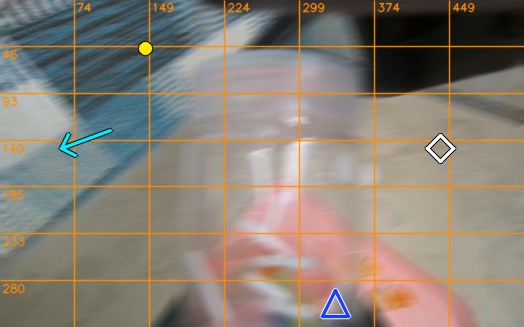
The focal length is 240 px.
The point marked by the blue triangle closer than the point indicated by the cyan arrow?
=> Yes.
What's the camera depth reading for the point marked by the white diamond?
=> 16.5 inches.
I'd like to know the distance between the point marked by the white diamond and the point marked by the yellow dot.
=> 22.9 inches.
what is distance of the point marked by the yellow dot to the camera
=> 17.9 inches.
